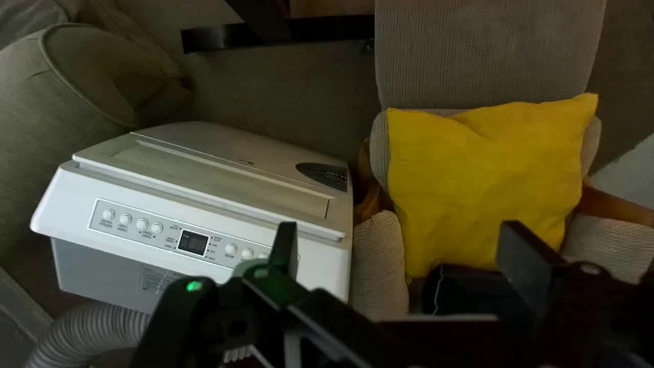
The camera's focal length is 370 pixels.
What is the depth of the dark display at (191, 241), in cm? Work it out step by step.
True size ≈ 4.0 cm
Edges: (180, 238), (206, 246)
Apparent size = √((206 - 180)² + (246 - 238)²) = 27 px
Distance from the camera = focal length × true size / apparent size = 370 × 4.0 / 27 = 54.8 cm
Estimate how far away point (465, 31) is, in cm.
86.6
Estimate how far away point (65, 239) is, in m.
0.556
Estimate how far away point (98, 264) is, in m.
0.594
